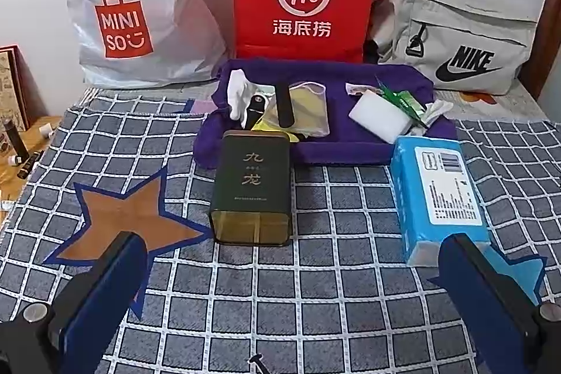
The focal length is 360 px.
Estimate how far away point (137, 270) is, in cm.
10.0
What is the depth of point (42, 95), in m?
0.749
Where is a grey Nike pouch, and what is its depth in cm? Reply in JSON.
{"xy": [456, 47], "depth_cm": 58.5}
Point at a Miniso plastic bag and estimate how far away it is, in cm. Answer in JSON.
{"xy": [134, 2], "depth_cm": 44.3}
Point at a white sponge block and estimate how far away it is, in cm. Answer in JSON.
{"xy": [380, 115], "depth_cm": 49.5}
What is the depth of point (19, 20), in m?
0.615
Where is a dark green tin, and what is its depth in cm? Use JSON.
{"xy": [250, 191], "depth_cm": 35.0}
